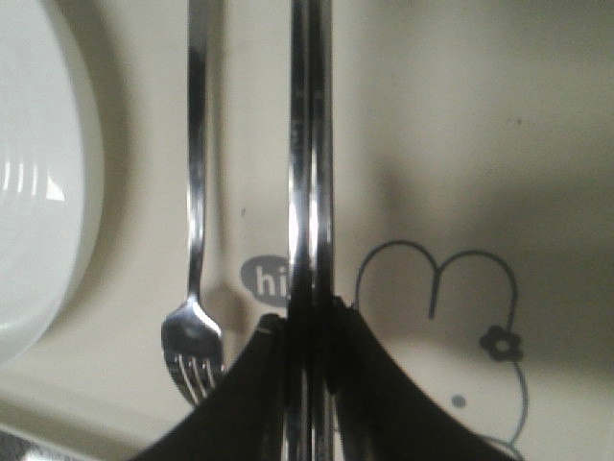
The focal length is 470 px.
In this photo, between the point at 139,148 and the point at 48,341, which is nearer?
the point at 139,148

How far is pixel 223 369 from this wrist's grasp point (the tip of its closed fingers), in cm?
6.0

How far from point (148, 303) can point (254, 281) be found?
0.047 meters

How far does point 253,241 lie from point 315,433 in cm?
7.4

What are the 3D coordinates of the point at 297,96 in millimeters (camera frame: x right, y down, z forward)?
(-1, -29, 110)

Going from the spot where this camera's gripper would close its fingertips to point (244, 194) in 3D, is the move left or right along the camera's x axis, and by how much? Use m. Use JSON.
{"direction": "left", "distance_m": 0.024}

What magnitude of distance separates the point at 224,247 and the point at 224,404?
9.6cm

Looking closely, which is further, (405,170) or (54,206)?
(54,206)

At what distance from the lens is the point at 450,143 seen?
13.9cm

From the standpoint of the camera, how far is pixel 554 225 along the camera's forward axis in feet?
0.439

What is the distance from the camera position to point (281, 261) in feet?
0.532

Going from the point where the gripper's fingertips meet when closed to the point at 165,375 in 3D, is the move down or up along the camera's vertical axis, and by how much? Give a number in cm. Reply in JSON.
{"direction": "down", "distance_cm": 2.9}

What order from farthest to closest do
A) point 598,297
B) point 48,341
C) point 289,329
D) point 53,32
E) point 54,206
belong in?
point 48,341, point 54,206, point 53,32, point 598,297, point 289,329

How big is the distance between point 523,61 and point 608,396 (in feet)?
0.320

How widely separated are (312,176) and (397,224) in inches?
1.86

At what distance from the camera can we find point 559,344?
13.8 cm

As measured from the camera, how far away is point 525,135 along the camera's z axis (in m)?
0.132

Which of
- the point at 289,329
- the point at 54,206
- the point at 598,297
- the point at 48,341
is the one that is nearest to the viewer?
the point at 289,329

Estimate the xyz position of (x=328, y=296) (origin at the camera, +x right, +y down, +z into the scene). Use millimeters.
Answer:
(6, 18, 110)

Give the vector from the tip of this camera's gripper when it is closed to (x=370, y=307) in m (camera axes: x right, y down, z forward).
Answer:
(0.019, -0.003, 0.039)

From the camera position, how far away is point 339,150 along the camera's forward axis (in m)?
0.149

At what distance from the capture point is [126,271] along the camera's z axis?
183 mm

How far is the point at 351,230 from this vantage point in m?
0.153

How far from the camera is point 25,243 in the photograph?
0.631 ft

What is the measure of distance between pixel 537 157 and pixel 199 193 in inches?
4.24

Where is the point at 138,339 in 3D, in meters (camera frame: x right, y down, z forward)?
(-0.065, 0.048, 0.188)
